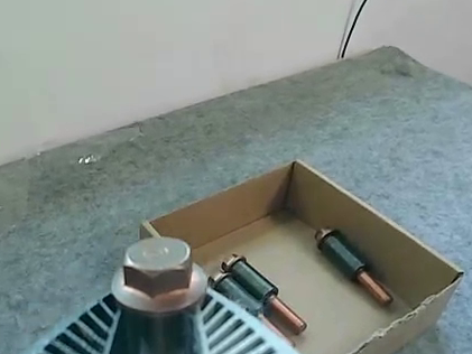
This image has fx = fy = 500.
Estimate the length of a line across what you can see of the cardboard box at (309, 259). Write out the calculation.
Real size ≈ 16.2 cm
Edges: (222, 193), (412, 337)
Apparent size = √((412 − 222)² + (337 − 193)²) = 238 px
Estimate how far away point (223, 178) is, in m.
0.479
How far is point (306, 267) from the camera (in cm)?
38.9
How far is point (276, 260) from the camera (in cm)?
39.5
